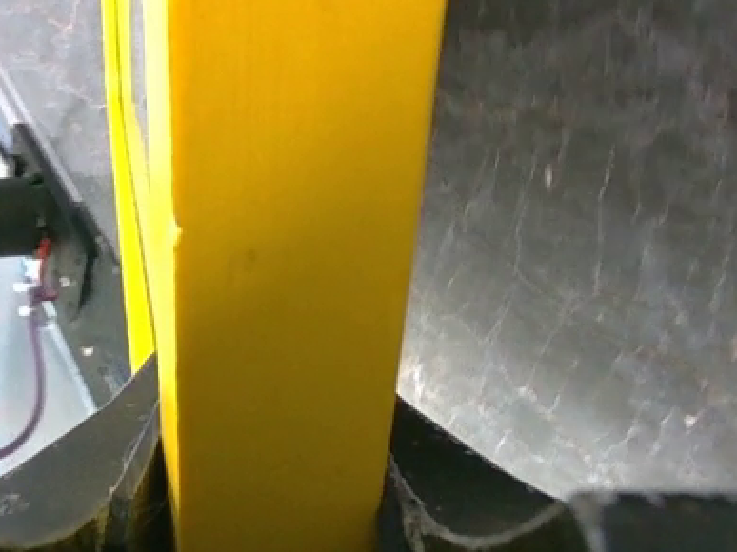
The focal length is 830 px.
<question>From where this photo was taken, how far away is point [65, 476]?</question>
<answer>8.0 cm, roughly.</answer>
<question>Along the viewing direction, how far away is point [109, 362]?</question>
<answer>That's 55.9 cm.</answer>
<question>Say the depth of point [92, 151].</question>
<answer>That's 56.4 cm.</answer>
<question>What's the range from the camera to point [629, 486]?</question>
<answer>I'd estimate 24.5 cm.</answer>
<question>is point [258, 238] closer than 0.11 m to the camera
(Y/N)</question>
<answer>Y</answer>
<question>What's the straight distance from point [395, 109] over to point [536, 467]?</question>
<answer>Around 22.7 cm, point to point.</answer>
